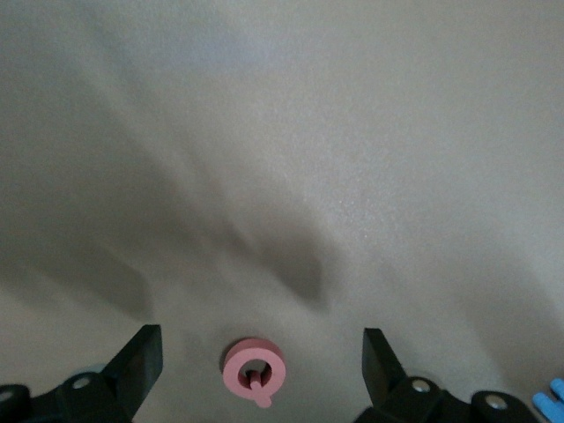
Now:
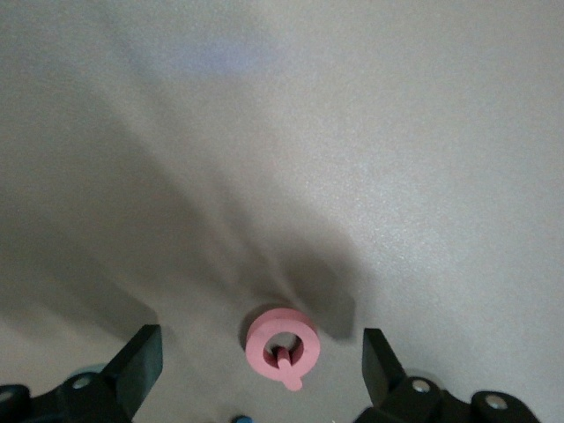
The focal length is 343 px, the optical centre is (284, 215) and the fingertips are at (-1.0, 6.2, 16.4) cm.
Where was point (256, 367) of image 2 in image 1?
[231, 389]
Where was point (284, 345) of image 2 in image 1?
[256, 368]
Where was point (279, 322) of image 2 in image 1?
[251, 350]
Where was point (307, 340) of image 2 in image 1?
[274, 365]
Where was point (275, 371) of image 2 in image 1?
[248, 391]
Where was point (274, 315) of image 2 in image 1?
[247, 344]
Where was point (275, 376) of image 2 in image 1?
[248, 396]
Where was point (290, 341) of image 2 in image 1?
[261, 365]
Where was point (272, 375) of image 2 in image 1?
[246, 395]
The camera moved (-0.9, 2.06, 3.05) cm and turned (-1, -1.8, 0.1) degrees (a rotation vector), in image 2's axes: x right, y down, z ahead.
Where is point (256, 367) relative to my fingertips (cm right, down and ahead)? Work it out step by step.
In image 1: (231, 389)
Lens distortion: small
With the camera's turn undone = (231, 389) rotated by (1, 1.8, -0.1) degrees = (243, 381)
Parallax in y = 381 - 367 = 14 px
Pixels from centre = 381 - 215 = 166 px
Depth = (focal length × move down - pixels from centre × move ahead) / parallax = (343 × 2.06 - 166 × 3.05) / 14 = (706.58 - 506.3) / 14 = 200.28 / 14 = 14.3 cm
Right of the camera = (x - centre x) × depth / focal length = (256 - 284) × 14.3 / 343 = -1.2 cm
Down from the camera = (y - centre y) × depth / focal length = (367 - 215) × 14.3 / 343 = 6.3 cm
From the fingertips = (right, down, depth) - fingertips = (-1.2, 6.3, 14.3) - (-1.0, 6.2, 16.4) = (-0.2, 0.1, -2.1) cm
Is that point where the fingertips would close? yes
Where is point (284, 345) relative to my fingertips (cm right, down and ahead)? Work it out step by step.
In image 1: (256, 368)
Lens distortion: small
With the camera's turn undone = (256, 368) rotated by (1, 1.8, -0.1) degrees = (267, 361)
Parallax in x = 267 - 284 = -17 px
Pixels from centre = 267 - 284 = -17 px
Depth = (focal length × move right - pixels from centre × move ahead) / parallax = (343 × (-0.9) - (-17) × 3.05) / (-17) = (-308.7 - (-51.85)) / (-17) = -256.85 / (-17) = 15.1 cm
Right of the camera = (x - centre x) × depth / focal length = (284 - 284) × 15.1 / 343 = 0.0 cm
Down from the camera = (y - centre y) × depth / focal length = (345 - 215) × 15.1 / 343 = 5.7 cm
From the fingertips = (right, down, depth) - fingertips = (0.0, 5.7, 15.1) - (-1.0, 6.2, 16.4) = (1.0, -0.5, -1.3) cm
Is that point where the fingertips would close? yes
